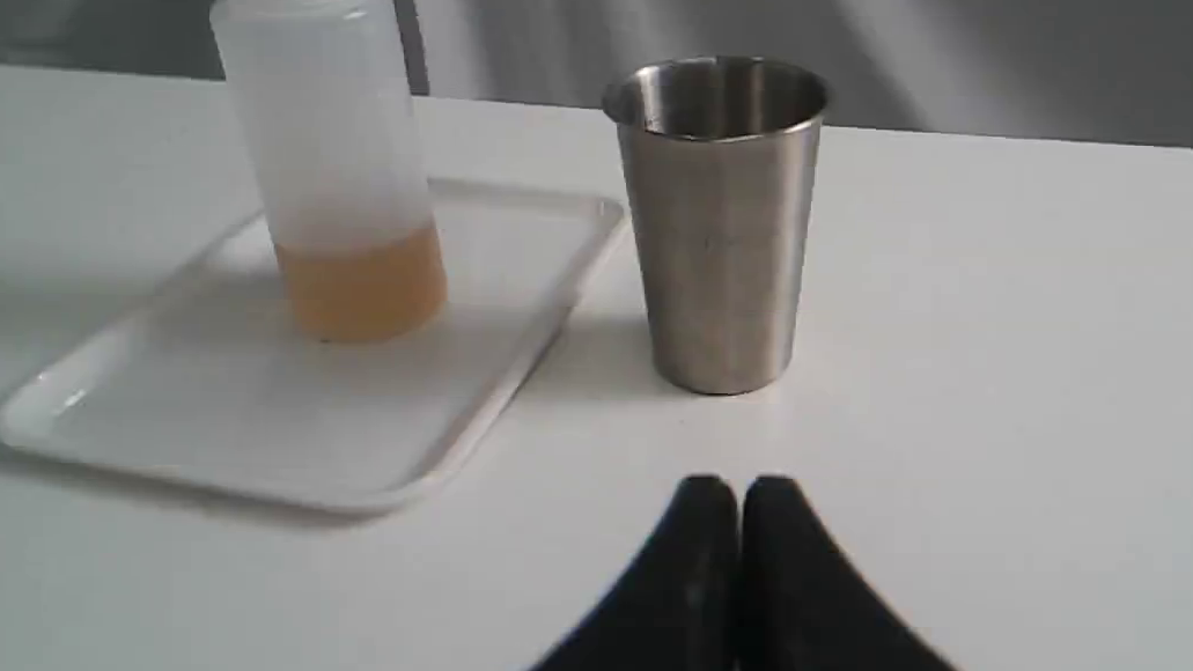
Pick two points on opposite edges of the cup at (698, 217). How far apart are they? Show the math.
Actual span ≈ 14.7 cm
Endpoints: (675, 383), (722, 57)
Span in pixels = sqrt((722 - 675)^2 + (383 - 57)^2) = 329 px
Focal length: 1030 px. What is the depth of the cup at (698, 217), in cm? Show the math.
Depth = focal length * actual span / span in pixels = 1030 * 14.7 / 329 = 46.0 cm
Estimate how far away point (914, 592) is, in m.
0.36
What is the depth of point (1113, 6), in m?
1.21
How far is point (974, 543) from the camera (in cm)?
38.2
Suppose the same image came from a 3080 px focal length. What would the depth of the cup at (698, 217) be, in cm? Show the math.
Depth = focal length * actual span / span in pixels = 3080 * 14.7 / 329 = 137.6 cm
